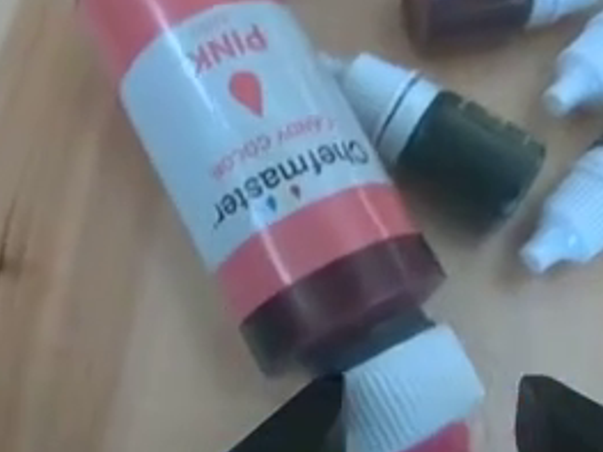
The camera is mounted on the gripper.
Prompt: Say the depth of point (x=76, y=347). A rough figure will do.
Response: 14 centimetres

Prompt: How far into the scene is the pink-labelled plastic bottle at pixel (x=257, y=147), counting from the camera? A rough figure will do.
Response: 12 centimetres

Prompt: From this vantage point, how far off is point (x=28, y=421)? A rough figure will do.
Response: 13 centimetres

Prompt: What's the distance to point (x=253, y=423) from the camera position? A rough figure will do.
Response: 14 centimetres

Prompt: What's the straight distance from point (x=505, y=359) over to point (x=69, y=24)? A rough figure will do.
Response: 11 centimetres

